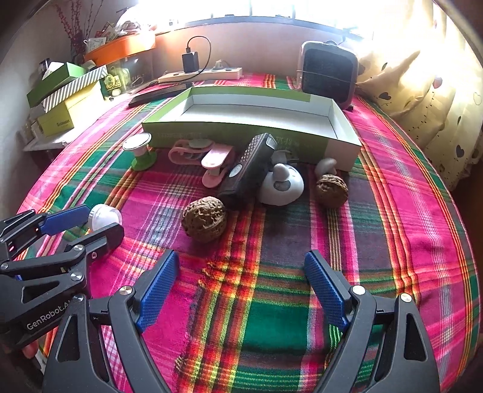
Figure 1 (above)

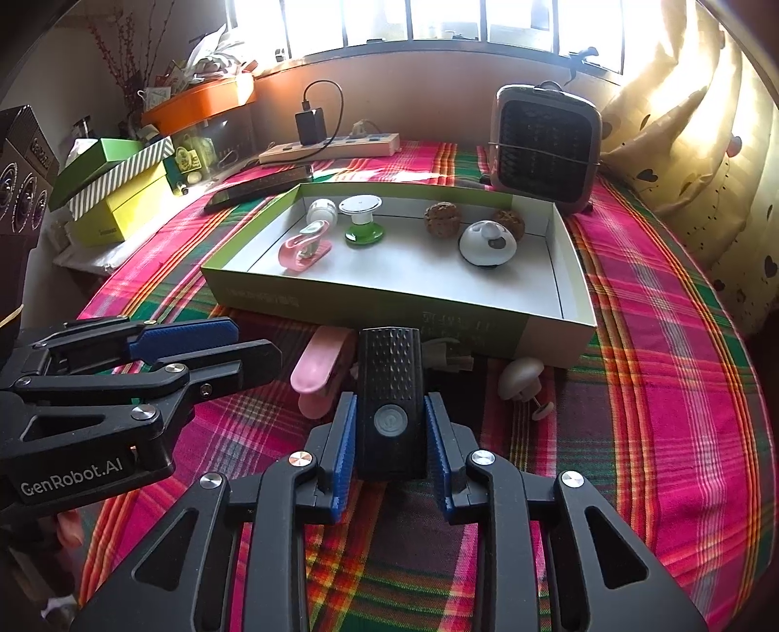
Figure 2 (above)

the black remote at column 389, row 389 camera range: 11.6 cm.
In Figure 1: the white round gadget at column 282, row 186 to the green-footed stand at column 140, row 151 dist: 14.5 cm.
